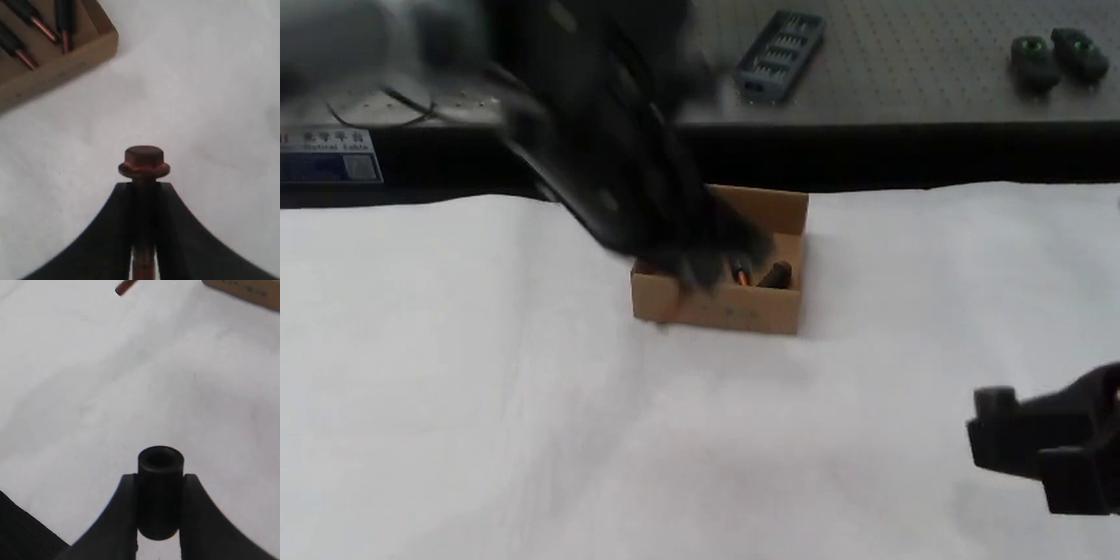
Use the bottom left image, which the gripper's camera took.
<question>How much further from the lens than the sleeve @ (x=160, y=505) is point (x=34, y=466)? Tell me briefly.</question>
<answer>Depth-wise, point (x=34, y=466) exceeds the sleeve @ (x=160, y=505) by 12.9 in.</answer>
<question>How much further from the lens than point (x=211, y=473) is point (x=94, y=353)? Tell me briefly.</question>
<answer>Depth-wise, point (x=94, y=353) exceeds point (x=211, y=473) by 4.9 in.</answer>
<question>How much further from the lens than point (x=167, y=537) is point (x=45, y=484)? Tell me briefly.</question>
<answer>Depth-wise, point (x=45, y=484) exceeds point (x=167, y=537) by 11.9 in.</answer>
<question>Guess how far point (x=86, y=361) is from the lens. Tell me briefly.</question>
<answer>Measured from the camera, point (x=86, y=361) is 18.0 in away.</answer>
